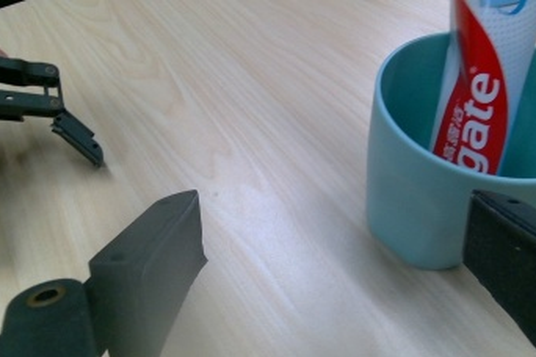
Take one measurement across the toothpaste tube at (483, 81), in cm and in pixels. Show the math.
Actual span ≈ 3.0 cm
Edge pixels: (443, 75), (522, 87)
Span in pixels = sqrt((522 - 443)^2 + (87 - 75)^2) = 80 px
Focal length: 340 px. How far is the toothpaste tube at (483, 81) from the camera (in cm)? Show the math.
Depth = focal length * actual span / span in pixels = 340 * 3.0 / 80 = 12.8 cm
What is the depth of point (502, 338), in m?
0.177
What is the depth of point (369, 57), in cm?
31.5
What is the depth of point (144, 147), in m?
0.263
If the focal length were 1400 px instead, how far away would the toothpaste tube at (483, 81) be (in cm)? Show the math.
Depth = focal length * actual span / span in pixels = 1400 * 3.0 / 80 = 52.5 cm
